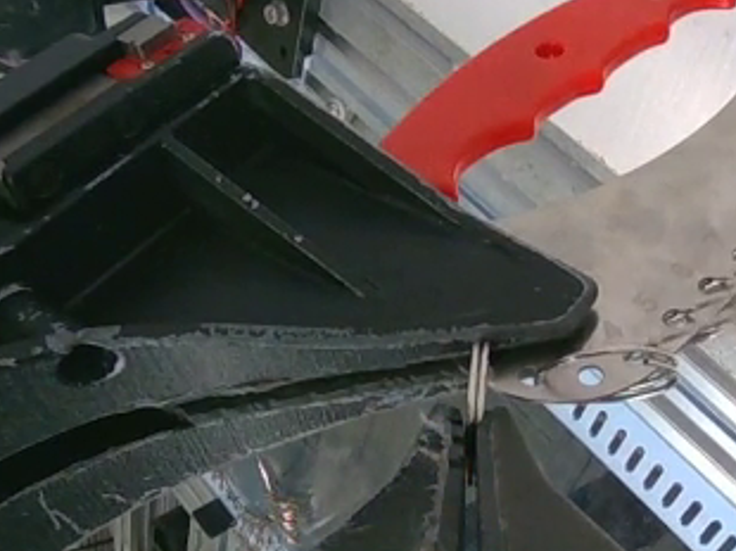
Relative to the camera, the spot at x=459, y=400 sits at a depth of 15.6 centimeters.
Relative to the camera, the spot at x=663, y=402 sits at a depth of 36.8 centimeters.
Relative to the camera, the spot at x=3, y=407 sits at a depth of 14.6 centimeters.
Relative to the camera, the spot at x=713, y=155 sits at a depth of 17.9 centimeters.
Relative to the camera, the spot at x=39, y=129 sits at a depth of 16.6 centimeters.
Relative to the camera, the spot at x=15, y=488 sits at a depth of 15.8 centimeters.
